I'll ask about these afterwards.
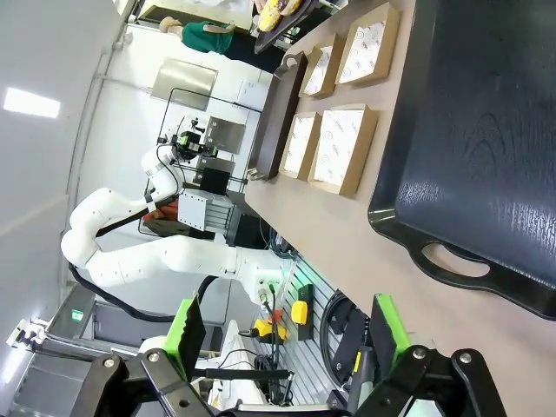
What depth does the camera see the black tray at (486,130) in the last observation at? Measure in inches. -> 10.1 inches
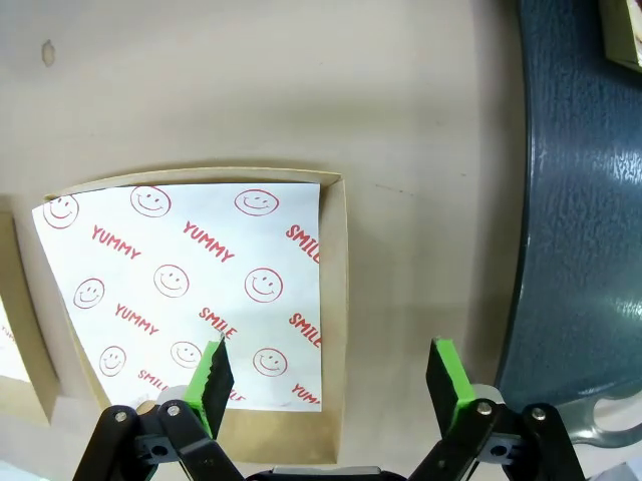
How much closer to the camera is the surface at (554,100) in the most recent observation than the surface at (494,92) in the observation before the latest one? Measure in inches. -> 4.4 inches
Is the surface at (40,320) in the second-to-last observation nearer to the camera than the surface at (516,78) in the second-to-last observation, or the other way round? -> the surface at (516,78) in the second-to-last observation
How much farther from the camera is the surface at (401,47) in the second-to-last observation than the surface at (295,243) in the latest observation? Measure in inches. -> 10.0 inches
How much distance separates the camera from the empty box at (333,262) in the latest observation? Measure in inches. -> 6.5 inches
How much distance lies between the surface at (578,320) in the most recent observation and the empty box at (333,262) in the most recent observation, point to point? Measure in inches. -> 5.7 inches
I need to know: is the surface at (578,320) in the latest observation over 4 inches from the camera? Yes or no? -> yes
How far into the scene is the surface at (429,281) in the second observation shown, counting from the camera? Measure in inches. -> 6.6 inches
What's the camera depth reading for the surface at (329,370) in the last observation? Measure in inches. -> 7.2 inches
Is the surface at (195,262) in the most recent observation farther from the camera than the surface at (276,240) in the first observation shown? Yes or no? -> no
